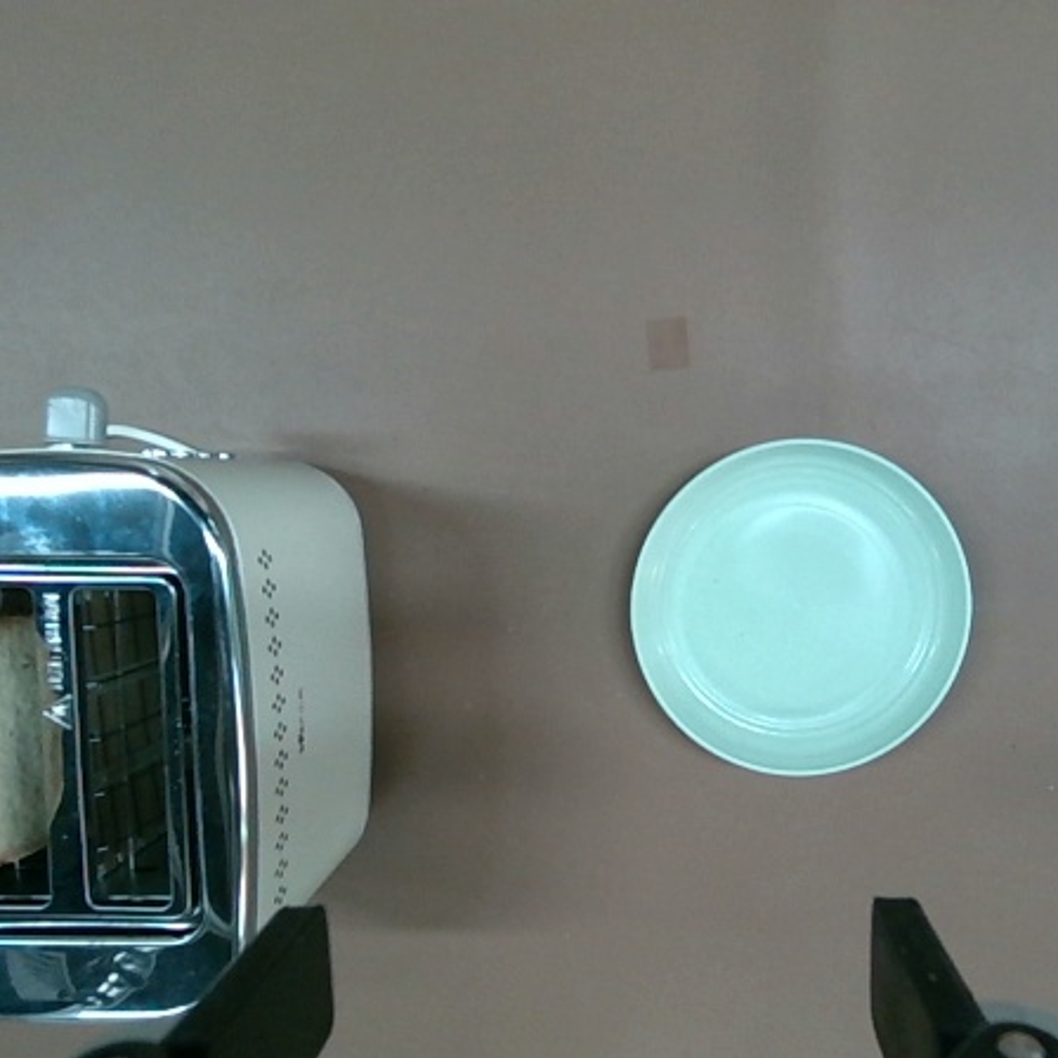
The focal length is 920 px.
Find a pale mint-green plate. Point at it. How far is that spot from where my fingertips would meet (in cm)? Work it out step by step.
Where the fingertips would meet: pixel (606, 923), depth: about 16.4 cm
Pale mint-green plate: pixel (801, 596), depth: about 54.9 cm
Ahead = object depth - fingertip depth = 54.9 - 16.4 = 38.5 cm
Right of the fingertips: about 9.3 cm
Down from the fingertips: about -5.1 cm
Distance = sqrt(ahead^2 + right^2 + down^2) = sqrt(38.5^2 + 9.3^2 + (-5.1)^2) = 39.9 cm
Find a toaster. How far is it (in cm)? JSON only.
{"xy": [192, 584], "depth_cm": 37.4}
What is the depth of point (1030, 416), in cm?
54.7
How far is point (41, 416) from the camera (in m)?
0.547
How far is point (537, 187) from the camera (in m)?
0.534
